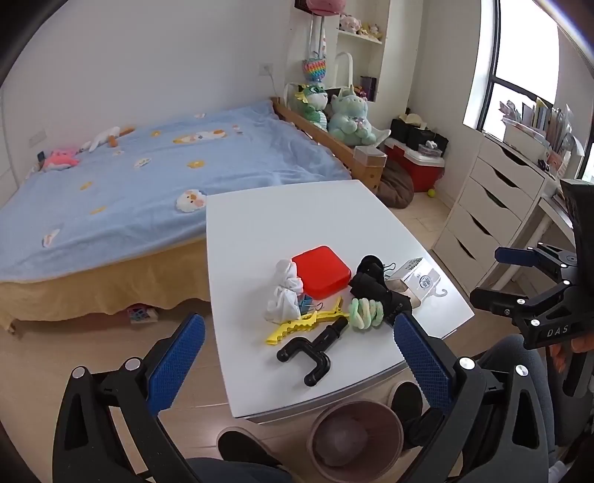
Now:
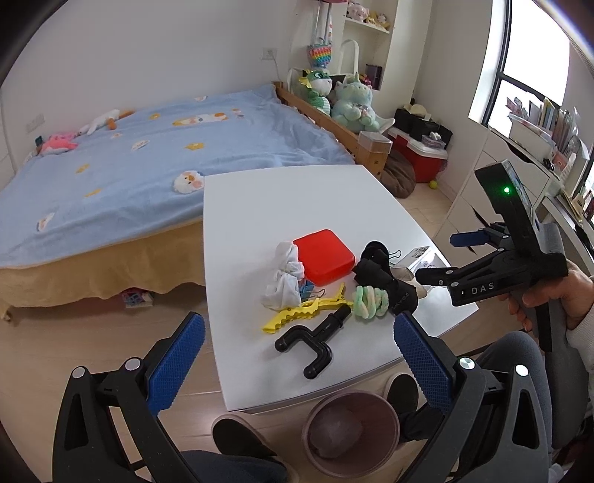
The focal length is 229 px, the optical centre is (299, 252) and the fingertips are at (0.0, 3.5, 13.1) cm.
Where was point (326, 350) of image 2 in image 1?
[325, 359]
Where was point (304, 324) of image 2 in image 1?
[304, 335]
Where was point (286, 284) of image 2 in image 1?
[286, 299]
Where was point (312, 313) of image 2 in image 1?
[311, 325]
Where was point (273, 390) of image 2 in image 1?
[276, 398]
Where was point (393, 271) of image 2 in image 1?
[387, 283]
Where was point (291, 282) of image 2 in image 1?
[291, 297]
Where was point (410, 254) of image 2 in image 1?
[404, 266]
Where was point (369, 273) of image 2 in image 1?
[365, 286]
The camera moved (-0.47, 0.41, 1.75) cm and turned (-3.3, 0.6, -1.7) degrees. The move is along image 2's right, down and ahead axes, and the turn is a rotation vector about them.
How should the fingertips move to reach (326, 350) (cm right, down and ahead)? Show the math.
Same point in image 1: (325, 359)
Lens distortion: small
Without the rotation = (325, 359) rotated by (3.3, -0.6, 1.7) degrees = (319, 344)
Shift in x = 319 - 326 = -7 px, too small to triangulate
Depth by eye ~ 19.7 cm
Right of the camera ~ 2.5 cm
Down from the camera ~ 9.1 cm
From the fingertips = (right, down, depth) - fingertips = (2.5, 9.1, 19.7) - (0.0, 3.5, 13.1) = (2.5, 5.6, 6.6) cm
Between the fingers? no
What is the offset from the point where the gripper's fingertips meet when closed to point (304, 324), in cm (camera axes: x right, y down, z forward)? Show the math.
Same point in image 1: (304, 335)
Lens distortion: small
Without the rotation = (304, 335) rotated by (3.3, -0.6, 1.7) degrees = (299, 320)
Shift in x = 299 - 304 = -5 px, too small to triangulate
Depth by eye ~ 22.5 cm
Right of the camera ~ 0.4 cm
Down from the camera ~ 7.3 cm
From the fingertips = (right, down, depth) - fingertips = (0.4, 7.3, 22.5) - (0.0, 3.5, 13.1) = (0.4, 3.8, 9.4) cm
Between the fingers? no
